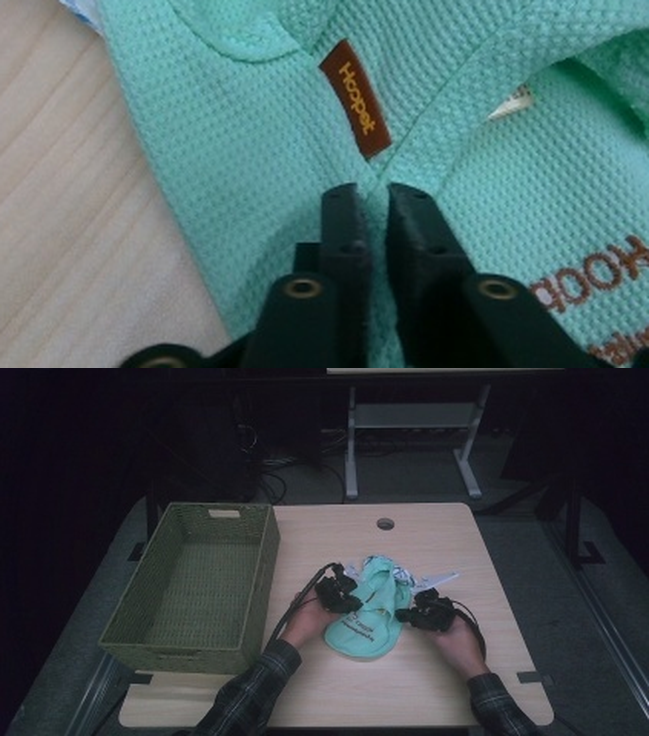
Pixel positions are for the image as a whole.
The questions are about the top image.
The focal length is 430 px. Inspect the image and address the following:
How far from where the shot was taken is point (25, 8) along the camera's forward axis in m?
0.143

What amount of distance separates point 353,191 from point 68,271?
80 mm

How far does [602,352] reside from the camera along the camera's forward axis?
0.087m

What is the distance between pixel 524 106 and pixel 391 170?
0.037m

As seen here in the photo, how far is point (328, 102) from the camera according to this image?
106 mm

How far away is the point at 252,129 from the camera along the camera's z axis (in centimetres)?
10.3

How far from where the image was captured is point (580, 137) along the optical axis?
0.098 meters

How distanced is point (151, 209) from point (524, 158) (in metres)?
0.098

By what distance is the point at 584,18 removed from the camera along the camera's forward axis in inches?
3.28

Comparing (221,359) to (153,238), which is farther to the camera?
(153,238)

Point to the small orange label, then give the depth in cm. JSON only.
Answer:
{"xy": [355, 100], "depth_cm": 10.3}

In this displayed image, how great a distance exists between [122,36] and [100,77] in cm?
3.8

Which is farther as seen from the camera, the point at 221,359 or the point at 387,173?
the point at 387,173

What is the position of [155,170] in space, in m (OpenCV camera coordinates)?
(-0.039, -0.003, 0.100)

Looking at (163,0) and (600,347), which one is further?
(163,0)

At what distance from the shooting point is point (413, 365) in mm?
76

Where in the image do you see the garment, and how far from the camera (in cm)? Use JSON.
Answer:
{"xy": [471, 104], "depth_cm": 9.6}

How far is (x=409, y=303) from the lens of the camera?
75 mm

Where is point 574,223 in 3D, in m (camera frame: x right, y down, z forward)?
(0.056, 0.009, 0.094)
